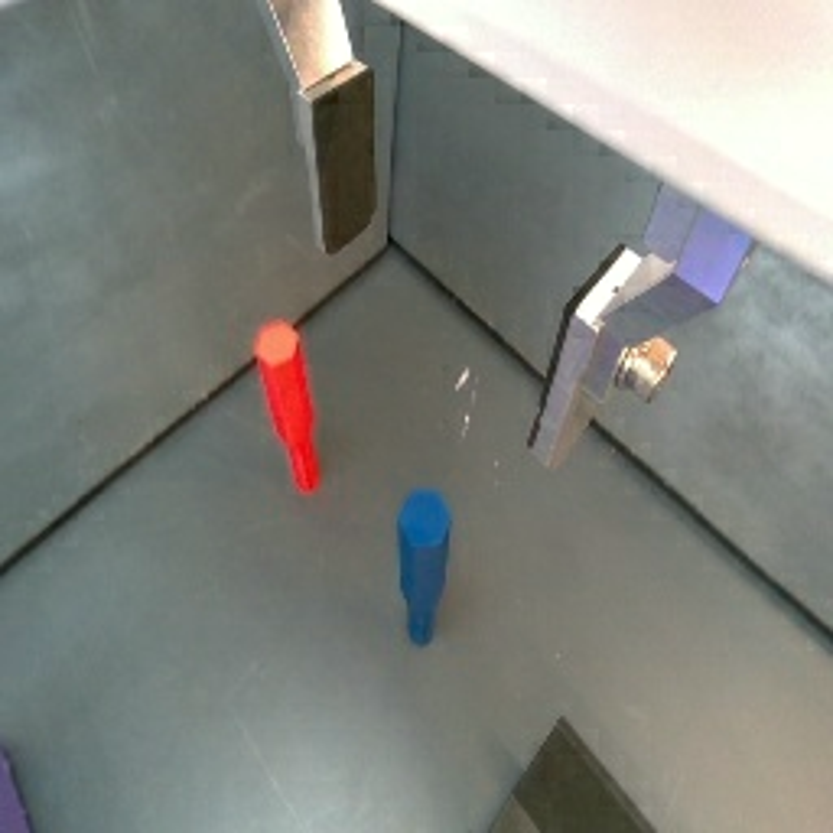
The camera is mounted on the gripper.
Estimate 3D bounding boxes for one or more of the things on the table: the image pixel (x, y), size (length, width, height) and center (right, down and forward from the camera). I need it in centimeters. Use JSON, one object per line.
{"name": "blue plastic peg", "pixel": [424, 522], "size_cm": [2.1, 2.0, 10.0], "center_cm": [0.3, 6.3, 25.2]}
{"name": "red plastic peg", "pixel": [278, 353], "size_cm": [2.2, 2.0, 10.0], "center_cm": [-7.2, 0.4, 29.6]}

